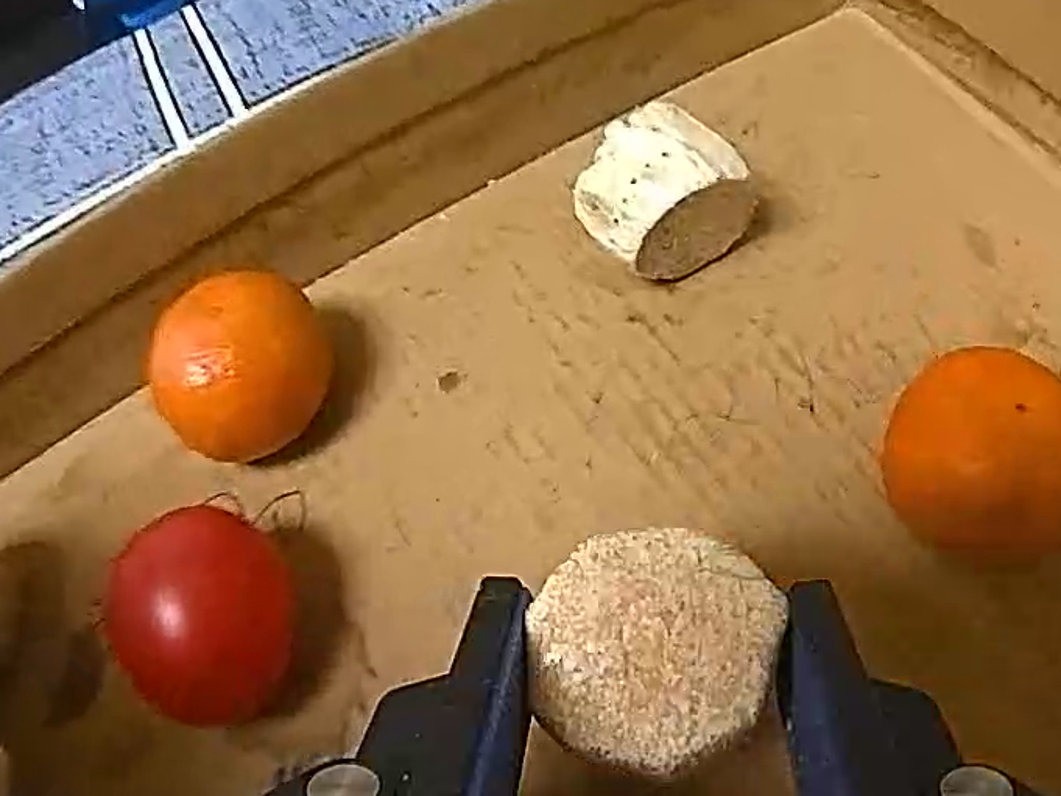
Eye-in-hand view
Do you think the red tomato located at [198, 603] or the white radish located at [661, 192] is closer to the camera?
the red tomato
